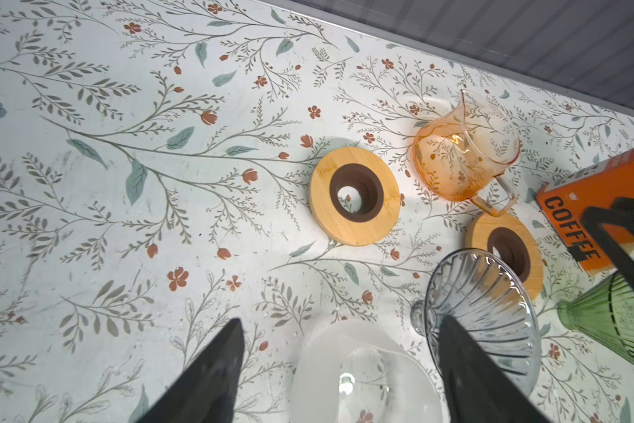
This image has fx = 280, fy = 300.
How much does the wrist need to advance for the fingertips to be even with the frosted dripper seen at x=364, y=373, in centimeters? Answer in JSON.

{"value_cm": 9.2}

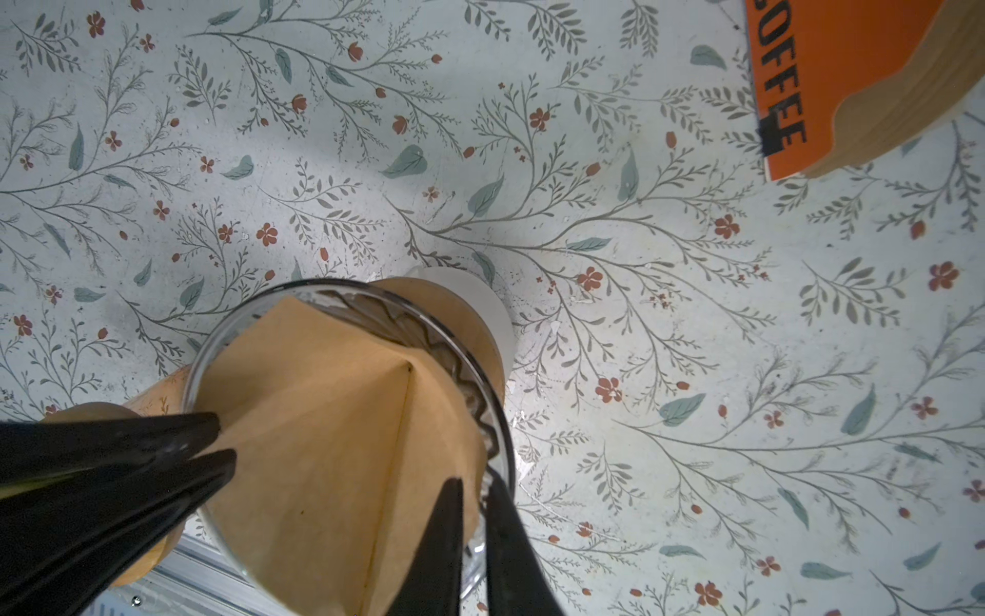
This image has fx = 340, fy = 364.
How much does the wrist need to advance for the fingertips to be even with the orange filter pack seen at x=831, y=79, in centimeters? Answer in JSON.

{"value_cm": 12.9}

